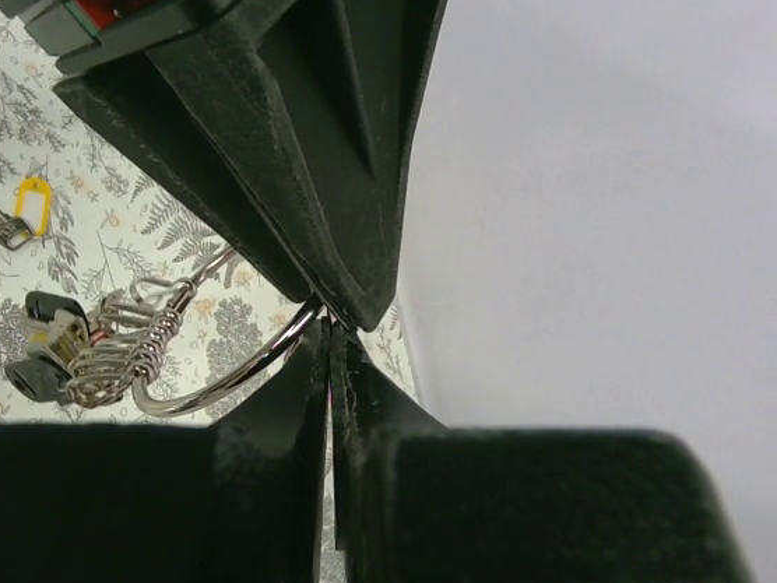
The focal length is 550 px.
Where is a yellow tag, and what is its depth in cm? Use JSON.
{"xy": [32, 196], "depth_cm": 40.9}
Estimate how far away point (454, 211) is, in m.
0.735
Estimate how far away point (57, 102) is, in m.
0.448
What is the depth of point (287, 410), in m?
0.085
